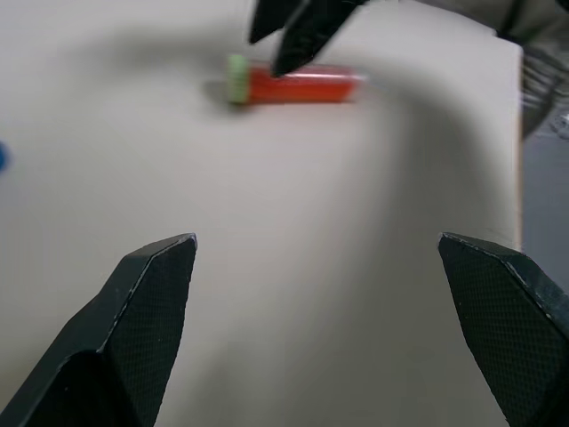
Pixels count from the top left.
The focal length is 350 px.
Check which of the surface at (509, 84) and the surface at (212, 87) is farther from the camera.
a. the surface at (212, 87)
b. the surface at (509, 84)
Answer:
b. the surface at (509, 84)
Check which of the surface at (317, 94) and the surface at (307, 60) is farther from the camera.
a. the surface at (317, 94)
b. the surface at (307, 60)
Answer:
a. the surface at (317, 94)
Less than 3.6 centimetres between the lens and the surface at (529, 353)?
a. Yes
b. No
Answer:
b. No
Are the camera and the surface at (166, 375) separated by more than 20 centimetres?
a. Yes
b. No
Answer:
b. No
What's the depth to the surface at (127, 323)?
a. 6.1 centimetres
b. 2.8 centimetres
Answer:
a. 6.1 centimetres
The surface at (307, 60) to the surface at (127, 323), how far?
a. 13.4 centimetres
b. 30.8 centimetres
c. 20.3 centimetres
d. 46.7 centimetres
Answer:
c. 20.3 centimetres
